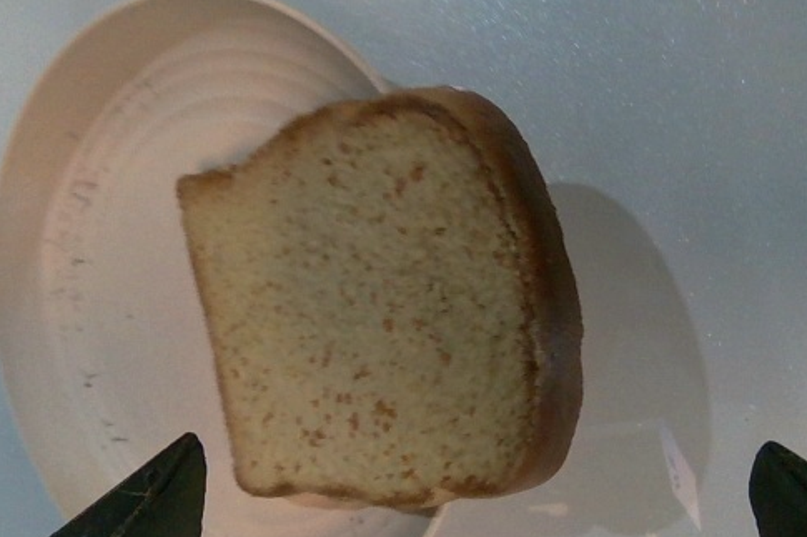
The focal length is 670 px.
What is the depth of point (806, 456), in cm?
17.6
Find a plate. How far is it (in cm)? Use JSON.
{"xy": [177, 82], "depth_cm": 24.5}
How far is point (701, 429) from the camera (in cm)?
18.7
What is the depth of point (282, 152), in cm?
18.8
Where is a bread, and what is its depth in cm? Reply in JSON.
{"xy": [386, 290], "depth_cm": 16.7}
